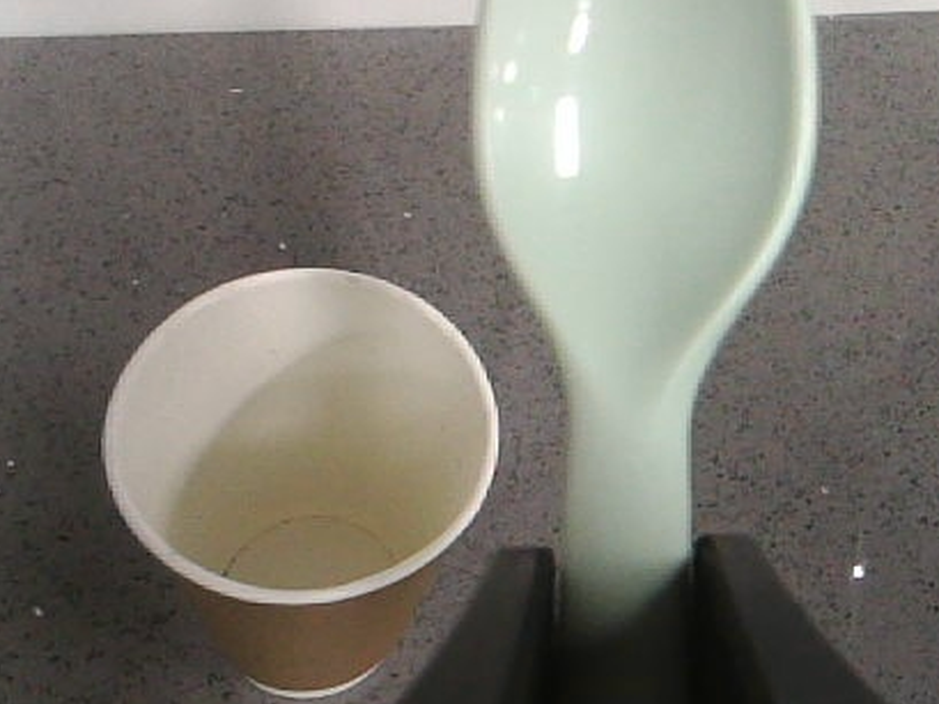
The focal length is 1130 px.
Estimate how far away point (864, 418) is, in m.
0.45
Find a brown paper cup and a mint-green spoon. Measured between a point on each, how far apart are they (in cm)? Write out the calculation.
Brown paper cup: at (304, 482), depth ≈ 35.3 cm
Mint-green spoon: at (643, 134), depth ≈ 11.9 cm
Difference in the image plane ≈ 12.4 cm
Depth difference = 35.3 - 11.9 = 23.4 cm
Straight-line distance = √(difference in the image plane² + depth difference²) = √(12.4² + 23.4²) = 26.5 cm
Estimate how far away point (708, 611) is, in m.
0.10
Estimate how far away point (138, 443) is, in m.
0.26
